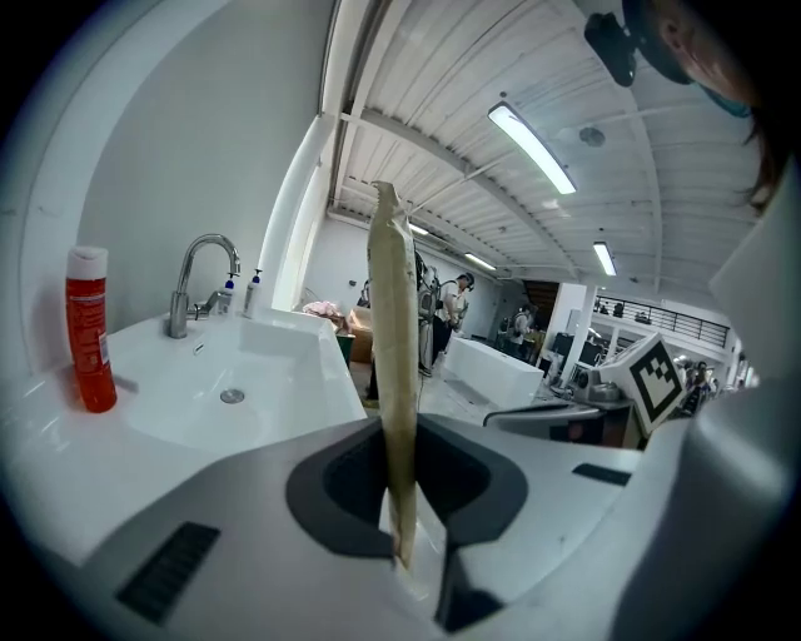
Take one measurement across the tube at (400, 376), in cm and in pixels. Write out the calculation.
Physical size ~ 2.0 cm
Opposite edges: (377, 378), (417, 375)
Apparent size = sqrt((417 - 377)**2 + (378 - 375)**2) = 40 px
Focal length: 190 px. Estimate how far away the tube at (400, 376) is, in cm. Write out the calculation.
Distance = focal length * physical size / apparent size = 190 * 2.0 / 40 = 9.5 cm
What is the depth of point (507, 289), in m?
4.315
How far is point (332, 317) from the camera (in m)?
2.415
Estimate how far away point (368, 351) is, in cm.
253.1
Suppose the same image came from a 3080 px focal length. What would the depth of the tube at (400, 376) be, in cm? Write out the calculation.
Distance = focal length * physical size / apparent size = 3080 * 2.0 / 40 = 154.0 cm
